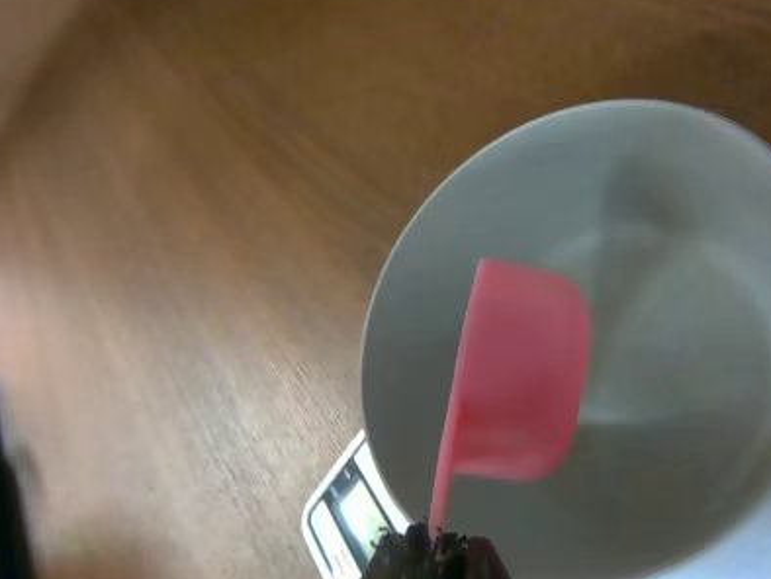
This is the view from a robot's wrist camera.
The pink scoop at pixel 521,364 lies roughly 3.8 cm from the fingertips.
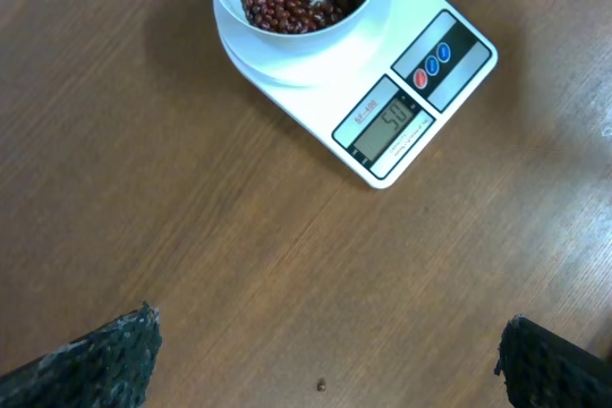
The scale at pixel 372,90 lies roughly 23.5 cm from the fingertips.
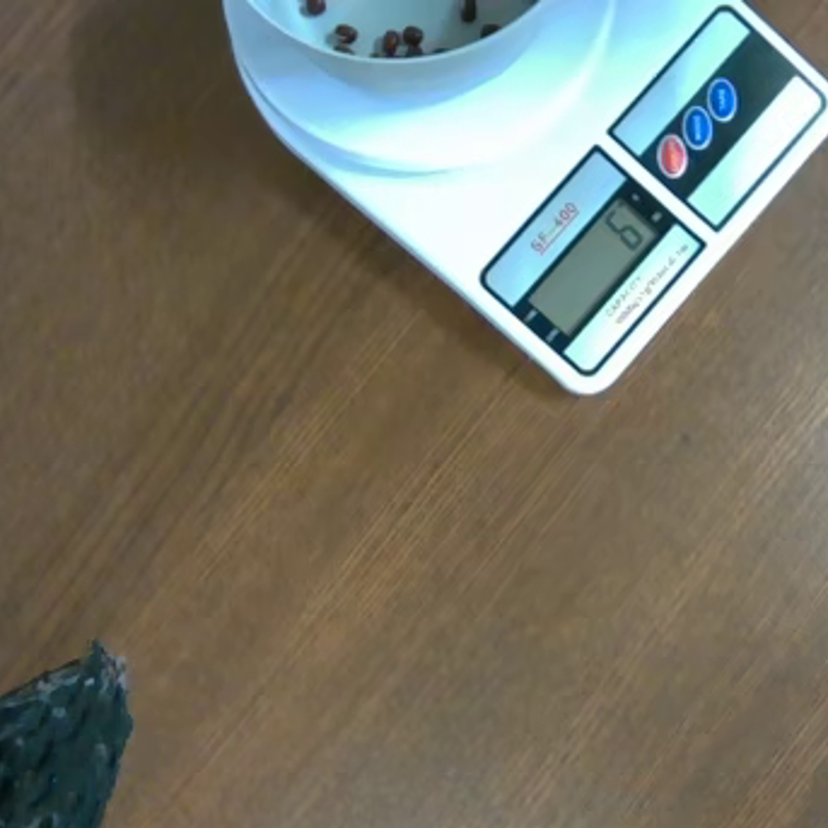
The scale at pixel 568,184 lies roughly 23.1 cm from the fingertips.
